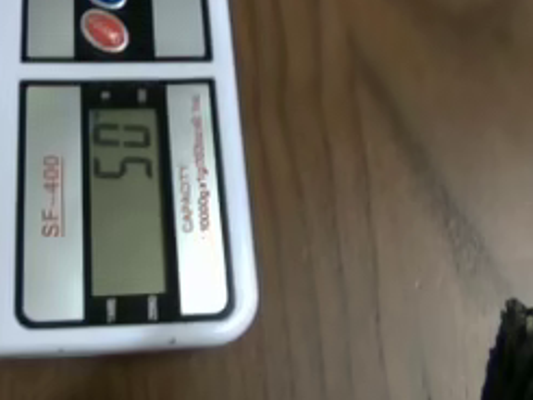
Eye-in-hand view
true length of the display: 5.1 cm.
the display breadth: 1.9 cm.
estimated 3D distance, the scale at pixel [25, 222] to the display at pixel [122, 138]: 3.5 cm.
the display observed depth: 19.8 cm.
